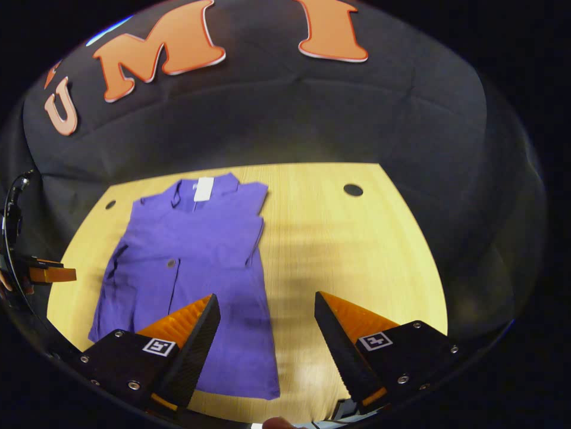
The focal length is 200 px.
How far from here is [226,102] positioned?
380 millimetres

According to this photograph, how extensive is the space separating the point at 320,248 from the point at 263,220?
14.3cm

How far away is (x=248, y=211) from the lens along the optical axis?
44.5cm

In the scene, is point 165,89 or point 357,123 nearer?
point 165,89

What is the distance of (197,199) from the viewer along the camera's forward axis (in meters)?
0.483

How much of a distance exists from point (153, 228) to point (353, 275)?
46.3cm

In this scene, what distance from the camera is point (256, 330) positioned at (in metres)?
0.240

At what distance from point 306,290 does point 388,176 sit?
1.793 ft

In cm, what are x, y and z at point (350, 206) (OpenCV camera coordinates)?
(16.2, -2.3, 45.8)

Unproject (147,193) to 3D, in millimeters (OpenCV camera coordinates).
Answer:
(-469, -85, 531)

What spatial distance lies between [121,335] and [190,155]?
593 mm

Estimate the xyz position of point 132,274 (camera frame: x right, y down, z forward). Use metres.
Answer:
(-0.319, 0.145, 0.290)

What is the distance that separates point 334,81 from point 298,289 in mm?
513

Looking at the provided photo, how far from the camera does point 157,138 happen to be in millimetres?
435

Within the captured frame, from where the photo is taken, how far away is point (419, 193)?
0.595 metres

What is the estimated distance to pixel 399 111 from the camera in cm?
39.9

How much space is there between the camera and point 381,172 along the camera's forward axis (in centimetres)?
56.7

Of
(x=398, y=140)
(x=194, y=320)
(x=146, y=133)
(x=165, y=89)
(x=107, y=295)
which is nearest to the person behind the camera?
(x=194, y=320)

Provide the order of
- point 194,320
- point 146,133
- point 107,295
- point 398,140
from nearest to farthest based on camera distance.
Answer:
point 194,320, point 107,295, point 146,133, point 398,140

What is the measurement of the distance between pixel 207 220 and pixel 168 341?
39.9 cm

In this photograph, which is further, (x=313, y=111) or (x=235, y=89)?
(x=313, y=111)

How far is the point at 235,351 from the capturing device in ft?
0.694

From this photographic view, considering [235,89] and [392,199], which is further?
[392,199]
